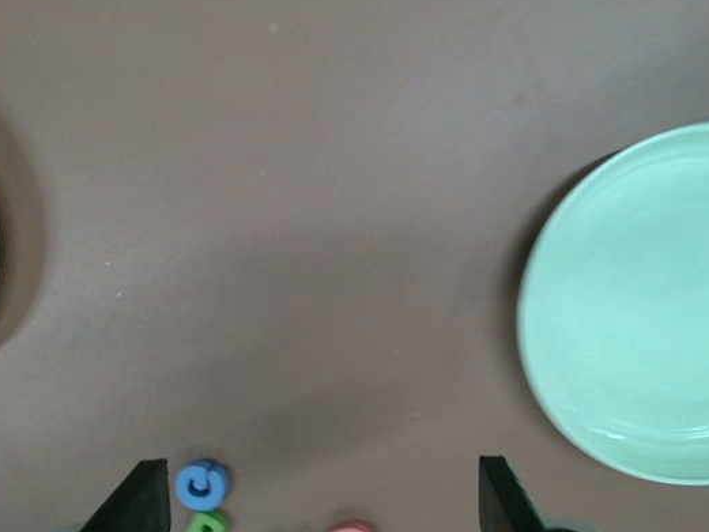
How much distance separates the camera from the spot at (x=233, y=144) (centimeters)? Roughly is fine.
I'd estimate 31cm.

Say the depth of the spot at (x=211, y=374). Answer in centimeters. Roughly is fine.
Estimated at 33cm.

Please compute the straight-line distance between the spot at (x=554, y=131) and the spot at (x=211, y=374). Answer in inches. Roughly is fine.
About 10in, straight-line.

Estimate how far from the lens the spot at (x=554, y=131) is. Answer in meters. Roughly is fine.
About 0.29m from the camera.

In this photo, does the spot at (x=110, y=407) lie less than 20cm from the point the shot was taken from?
No

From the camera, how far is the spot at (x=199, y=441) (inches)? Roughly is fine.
Depth: 13in.

